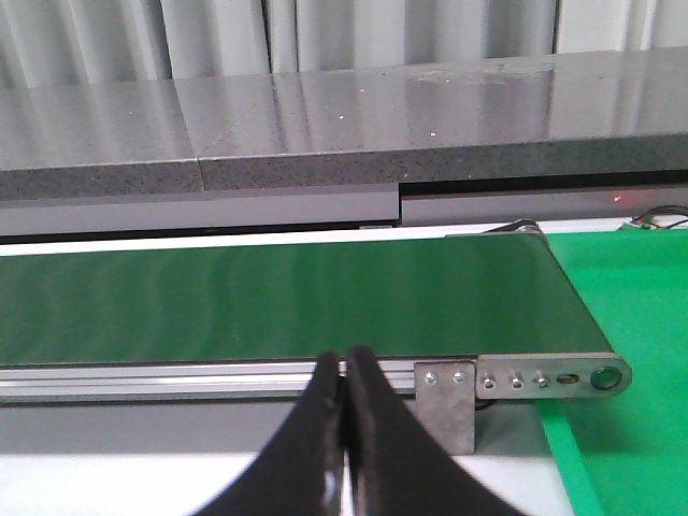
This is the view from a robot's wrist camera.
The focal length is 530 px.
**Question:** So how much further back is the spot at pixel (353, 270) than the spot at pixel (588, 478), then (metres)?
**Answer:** 0.13 metres.

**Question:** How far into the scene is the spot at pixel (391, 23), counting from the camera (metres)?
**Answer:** 1.12 metres.

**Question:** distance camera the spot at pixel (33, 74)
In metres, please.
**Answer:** 1.22 metres.

